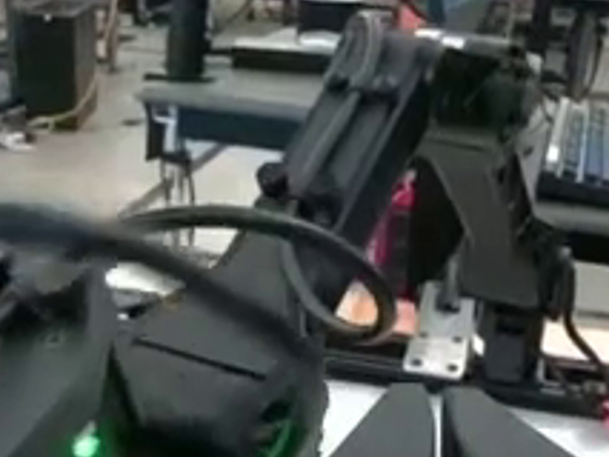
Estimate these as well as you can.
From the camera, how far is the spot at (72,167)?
393.3cm
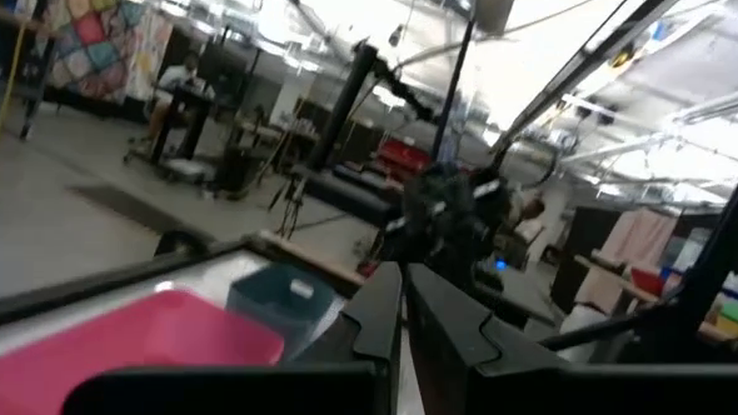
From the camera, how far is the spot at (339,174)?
127.3cm
